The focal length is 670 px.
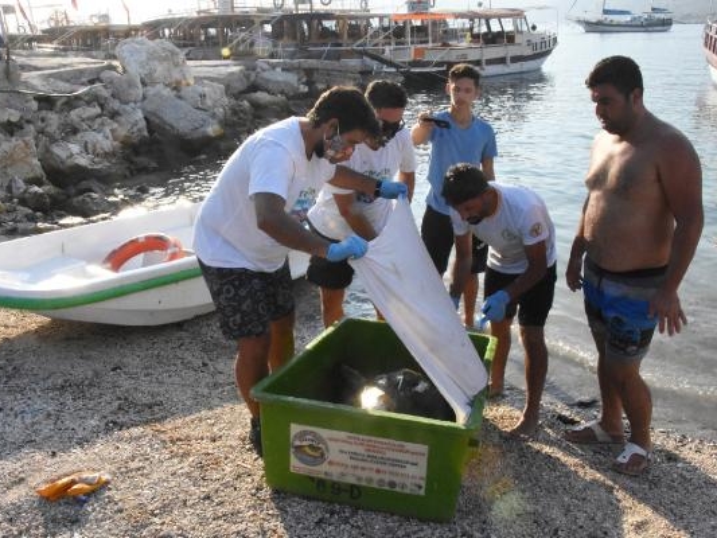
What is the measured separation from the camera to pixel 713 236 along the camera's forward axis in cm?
958

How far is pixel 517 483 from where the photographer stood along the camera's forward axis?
3.48m

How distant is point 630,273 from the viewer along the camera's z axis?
3320mm

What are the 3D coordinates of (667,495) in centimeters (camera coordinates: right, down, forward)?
(161, 118, 347)

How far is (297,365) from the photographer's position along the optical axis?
11.4ft

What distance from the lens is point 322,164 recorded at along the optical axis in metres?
3.34

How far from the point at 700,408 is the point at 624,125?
2.83m

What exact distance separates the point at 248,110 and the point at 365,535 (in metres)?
20.1

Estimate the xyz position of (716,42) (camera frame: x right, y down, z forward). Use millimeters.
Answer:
(16409, -10393, 30553)

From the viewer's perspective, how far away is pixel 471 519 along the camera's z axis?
3.13m

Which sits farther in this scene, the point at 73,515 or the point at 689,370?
the point at 689,370

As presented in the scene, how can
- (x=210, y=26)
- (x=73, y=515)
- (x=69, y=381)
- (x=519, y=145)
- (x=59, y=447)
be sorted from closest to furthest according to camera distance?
(x=73, y=515)
(x=59, y=447)
(x=69, y=381)
(x=519, y=145)
(x=210, y=26)

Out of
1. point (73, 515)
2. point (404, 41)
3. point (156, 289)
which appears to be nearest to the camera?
point (73, 515)

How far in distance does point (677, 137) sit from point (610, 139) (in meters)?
0.46

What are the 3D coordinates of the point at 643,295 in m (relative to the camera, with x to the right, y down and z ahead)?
(1.40, 0.13, 3.28)

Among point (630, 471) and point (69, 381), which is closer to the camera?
point (630, 471)

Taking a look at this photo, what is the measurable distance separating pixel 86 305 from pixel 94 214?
6603 mm

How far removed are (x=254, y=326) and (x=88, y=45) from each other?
5057 cm

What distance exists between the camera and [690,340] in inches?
240

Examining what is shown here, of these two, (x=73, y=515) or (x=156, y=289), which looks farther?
(x=156, y=289)

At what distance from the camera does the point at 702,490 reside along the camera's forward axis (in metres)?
3.57

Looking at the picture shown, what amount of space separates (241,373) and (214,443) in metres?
0.54

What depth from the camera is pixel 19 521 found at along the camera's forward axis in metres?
3.11
